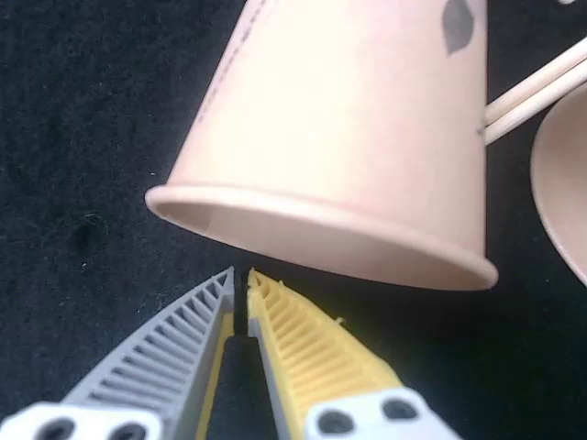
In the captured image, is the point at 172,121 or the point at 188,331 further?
the point at 172,121

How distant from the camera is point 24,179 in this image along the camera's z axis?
0.14 meters

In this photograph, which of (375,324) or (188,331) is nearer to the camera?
(188,331)

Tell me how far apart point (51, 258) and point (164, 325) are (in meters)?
0.07

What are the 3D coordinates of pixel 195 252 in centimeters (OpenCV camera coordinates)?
(-2.9, 1.3, 14.0)

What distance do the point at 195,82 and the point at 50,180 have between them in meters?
0.06

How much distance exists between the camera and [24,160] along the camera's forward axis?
0.477 ft

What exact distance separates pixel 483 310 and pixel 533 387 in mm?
28

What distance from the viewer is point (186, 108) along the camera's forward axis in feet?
0.47

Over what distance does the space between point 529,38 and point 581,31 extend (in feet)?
0.06

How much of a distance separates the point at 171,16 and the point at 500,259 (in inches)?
5.45

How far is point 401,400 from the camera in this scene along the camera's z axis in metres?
0.08

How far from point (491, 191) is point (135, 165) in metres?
0.12

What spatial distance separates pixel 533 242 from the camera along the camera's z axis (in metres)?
0.13

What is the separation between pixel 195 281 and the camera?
139 millimetres

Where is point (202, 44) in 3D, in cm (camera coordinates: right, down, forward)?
(-2.8, -5.9, 14.5)

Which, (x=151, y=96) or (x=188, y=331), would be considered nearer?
(x=188, y=331)

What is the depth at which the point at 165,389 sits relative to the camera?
8.4 centimetres

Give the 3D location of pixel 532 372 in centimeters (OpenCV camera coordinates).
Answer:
(7.9, 5.0, 13.3)

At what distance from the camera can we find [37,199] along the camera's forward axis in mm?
144

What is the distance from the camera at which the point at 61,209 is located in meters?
0.14
